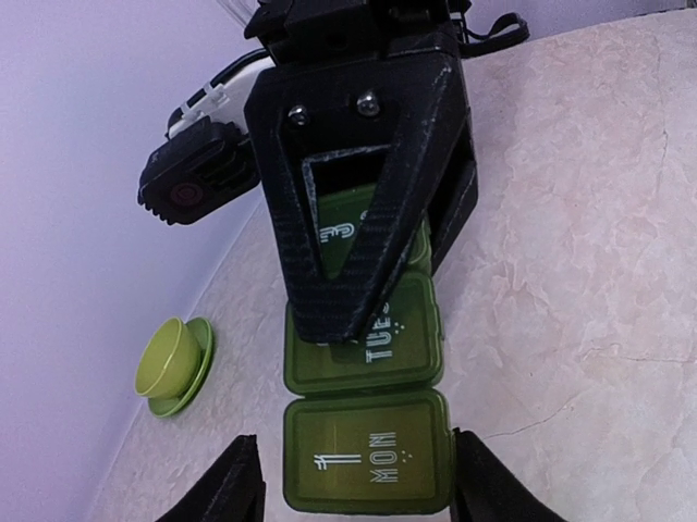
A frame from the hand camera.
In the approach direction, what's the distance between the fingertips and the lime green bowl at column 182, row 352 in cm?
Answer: 26.0
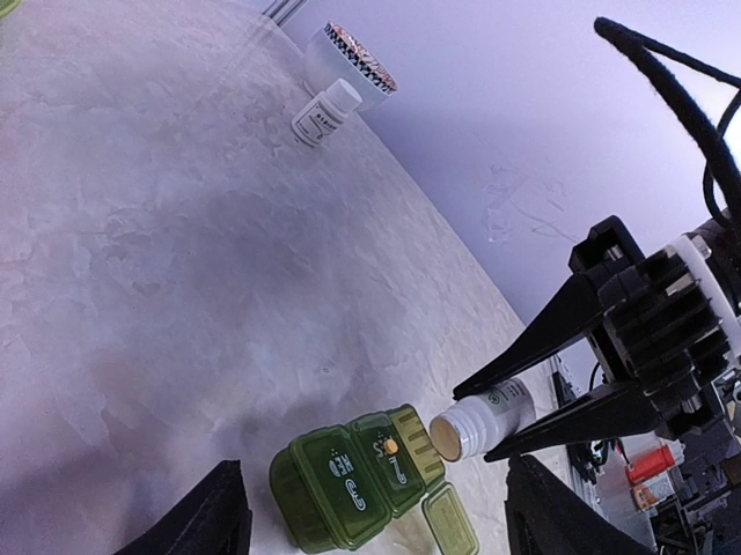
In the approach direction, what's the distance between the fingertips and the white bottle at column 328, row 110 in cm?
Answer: 28.6
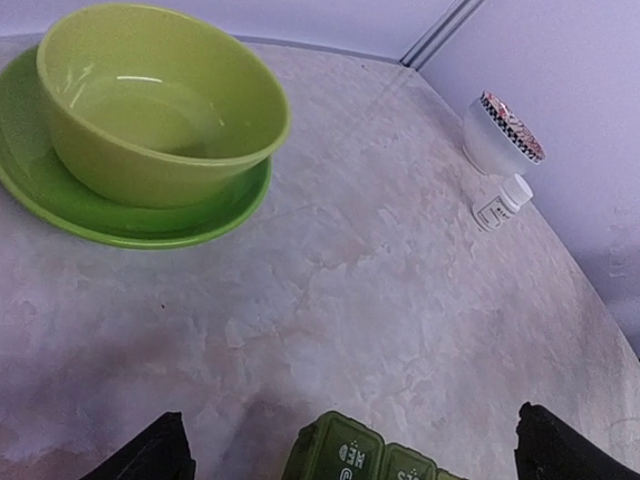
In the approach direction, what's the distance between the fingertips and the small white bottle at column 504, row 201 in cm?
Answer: 27.7
